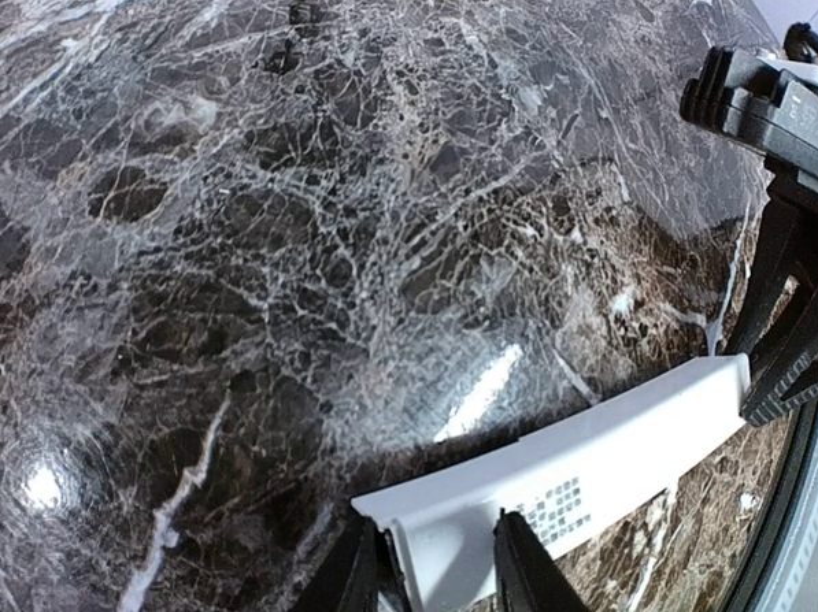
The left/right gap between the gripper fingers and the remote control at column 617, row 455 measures 4.8 centimetres right.
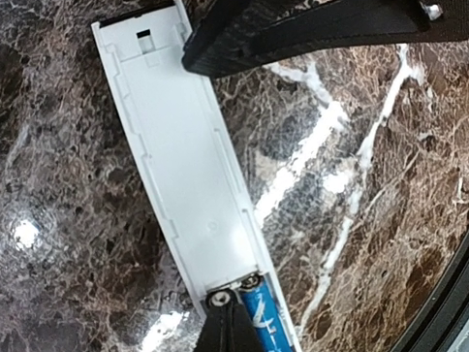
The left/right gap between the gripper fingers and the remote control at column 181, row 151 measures 1.4 centimetres left.
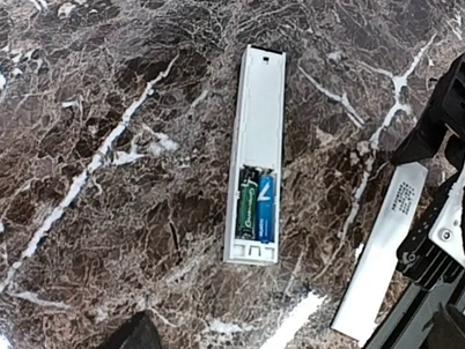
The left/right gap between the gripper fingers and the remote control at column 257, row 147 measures 2.3 centimetres left.
